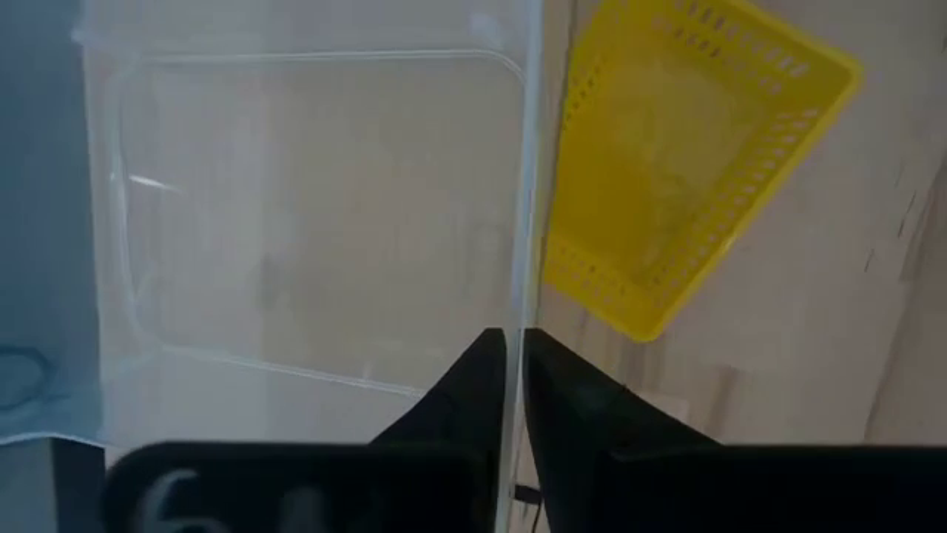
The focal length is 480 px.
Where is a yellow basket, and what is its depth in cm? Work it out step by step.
Position in the image: (708, 91)
Opposite edges: (569, 80), (758, 210)
Apparent size = √((758 − 569)² + (210 − 80)²) = 229 px
Real size ≈ 12.5 cm
Depth = focal length × real size ÷ apparent size = 480 × 12.5 ÷ 229 = 26.2 cm
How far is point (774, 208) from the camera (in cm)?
26.5
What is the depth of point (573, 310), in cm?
30.6
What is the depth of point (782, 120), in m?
0.237
